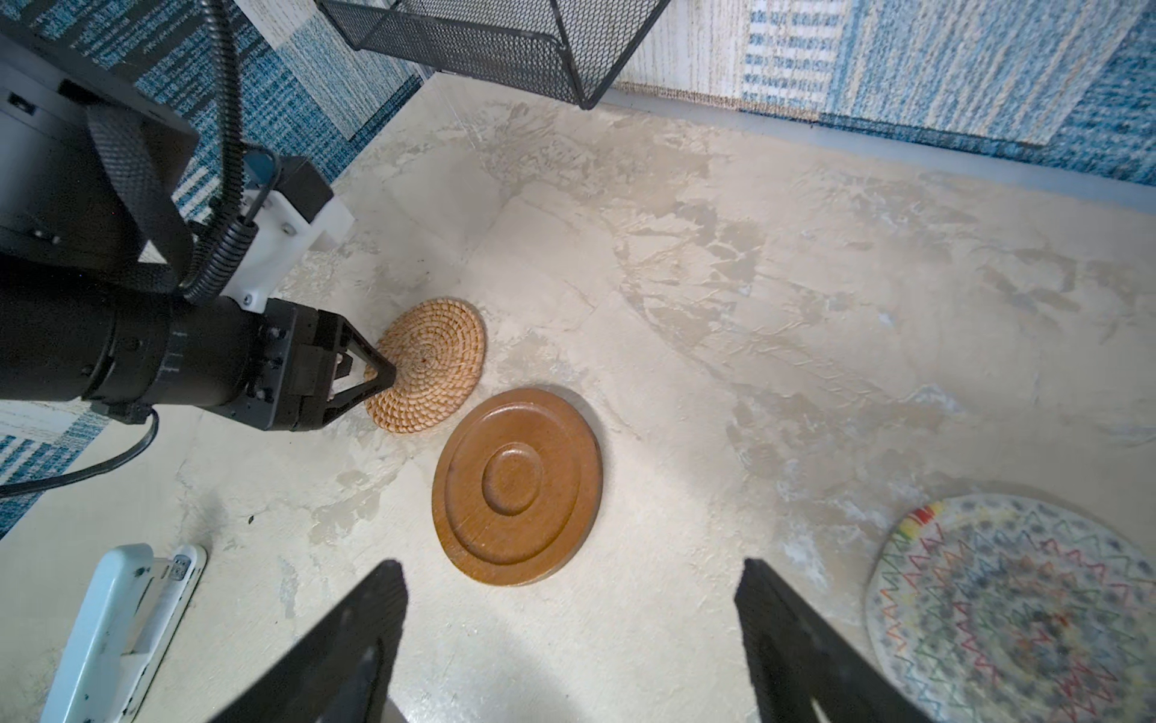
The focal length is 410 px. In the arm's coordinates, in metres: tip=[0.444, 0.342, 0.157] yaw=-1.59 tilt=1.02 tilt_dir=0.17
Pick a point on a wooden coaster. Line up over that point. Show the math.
Wooden coaster: pixel (516, 487)
Spot straight below the gripper: (645, 599)
Error right in the image: about -0.072 m
Error up in the image: about 0.058 m
Image right, in the arm's axes = (cos(yaw), sin(yaw)) = (cos(-1.59), sin(-1.59)) = (-0.019, -1.000)
Image up, in the arm's axes = (-sin(yaw), cos(yaw)) = (1.000, -0.019)
Move = error right * image right + error up * image up = -0.072 * (-0.019, -1.000) + 0.058 * (1.000, -0.019) = (0.059, 0.071) m
New position = tip + move = (0.444, 0.342) + (0.059, 0.071) = (0.503, 0.413) m
Distance to move = sqrt(0.059^2 + 0.071^2) = 0.092 m
Lined up before the move (within 0.02 m)? 0.092 >= 0.02, so no
